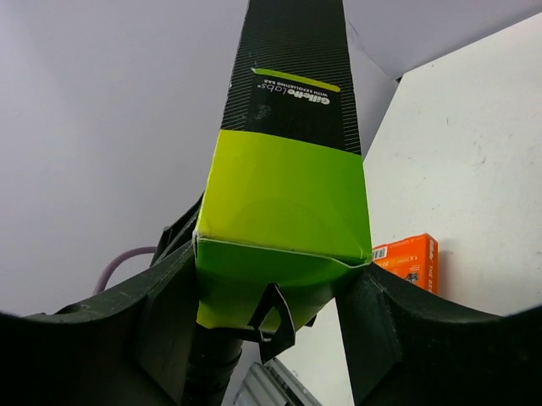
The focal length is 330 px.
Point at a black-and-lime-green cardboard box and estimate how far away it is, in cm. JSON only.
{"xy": [283, 220], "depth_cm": 9.7}
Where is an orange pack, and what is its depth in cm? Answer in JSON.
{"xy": [411, 258], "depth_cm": 43.0}
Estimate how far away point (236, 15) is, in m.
0.66
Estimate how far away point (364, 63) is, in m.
0.79
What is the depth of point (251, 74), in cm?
13.0
